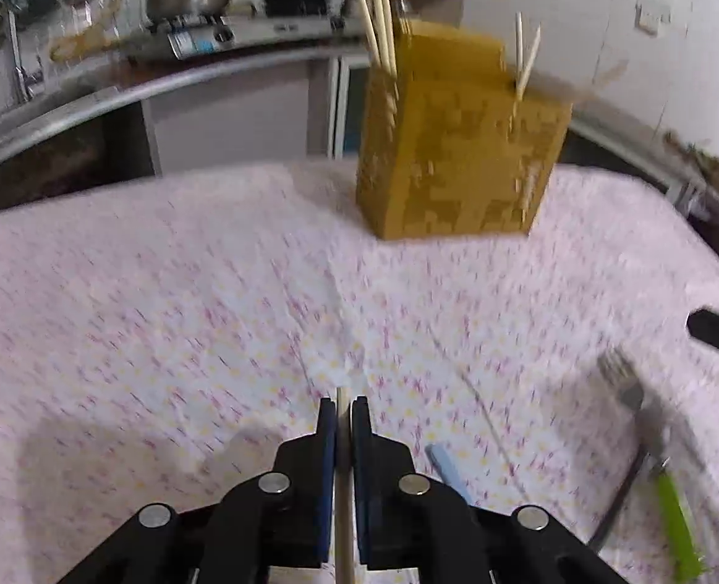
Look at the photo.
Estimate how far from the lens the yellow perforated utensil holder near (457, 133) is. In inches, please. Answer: 9.6 inches
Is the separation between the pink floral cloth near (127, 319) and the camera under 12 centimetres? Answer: nope
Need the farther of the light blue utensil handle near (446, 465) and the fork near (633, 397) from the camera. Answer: the fork
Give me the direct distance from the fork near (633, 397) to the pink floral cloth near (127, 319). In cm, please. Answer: 34.3 centimetres
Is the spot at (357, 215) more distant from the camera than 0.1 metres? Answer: yep
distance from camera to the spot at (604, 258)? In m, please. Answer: 0.324 metres
